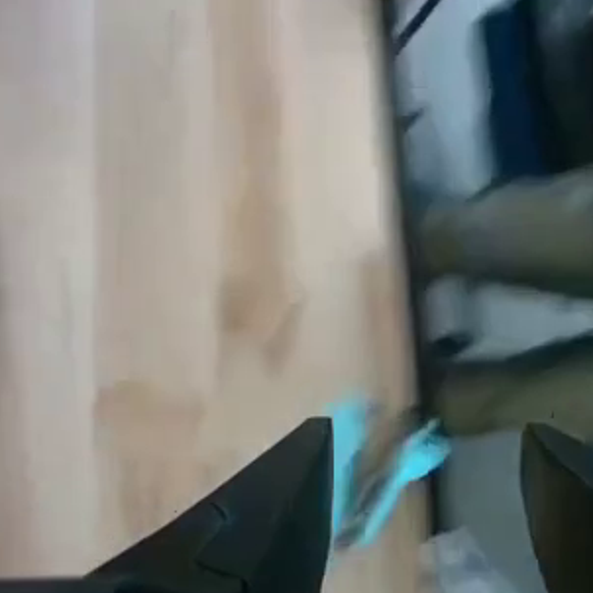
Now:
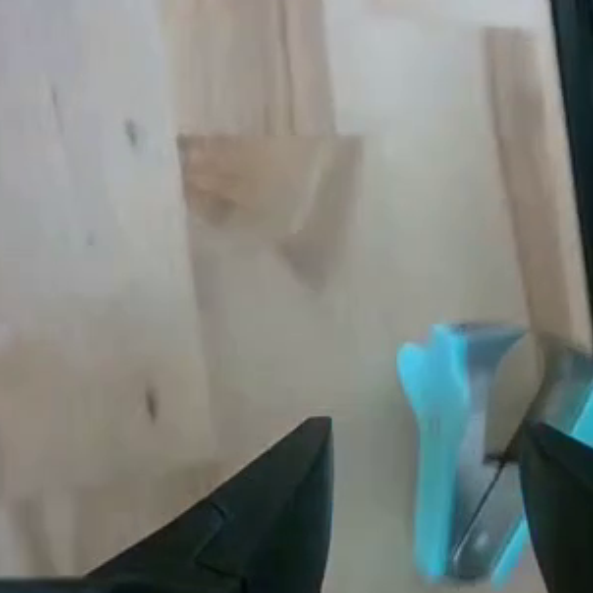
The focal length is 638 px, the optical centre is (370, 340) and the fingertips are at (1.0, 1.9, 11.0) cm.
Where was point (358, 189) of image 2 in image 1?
[299, 329]
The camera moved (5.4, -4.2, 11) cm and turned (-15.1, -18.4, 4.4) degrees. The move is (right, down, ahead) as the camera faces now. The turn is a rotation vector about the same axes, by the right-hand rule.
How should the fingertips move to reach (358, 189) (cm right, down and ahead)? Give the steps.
Match in image 1: (299, 329)
Lens distortion: small
Without the rotation = (299, 329) rotated by (15.1, 18.4, -4.4) degrees = (501, 151)
Disparity in x = 501 - 358 = 143 px
Pixels from centre = 501 - 370 = 131 px
Depth = (focal length * move right - pixels from centre * move ahead) / disparity = (638 * 5.4 - 131 * 11) / 143 = (3445.2 - 1441) / 143 = 2004.2 / 143 = 14.0 cm
Right of the camera = (x - centre x) * depth / focal length = (358 - 370) * 14.0 / 638 = -0.3 cm
Down from the camera = (y - centre y) * depth / focal length = (189 - 340) * 14.0 / 638 = -3.3 cm
From the fingertips = (right, down, depth) - fingertips = (-0.3, -3.3, 14.0) - (1.0, 1.9, 11.0) = (-1.3, -5.2, 3.0) cm
Is that point where the fingertips would close? no
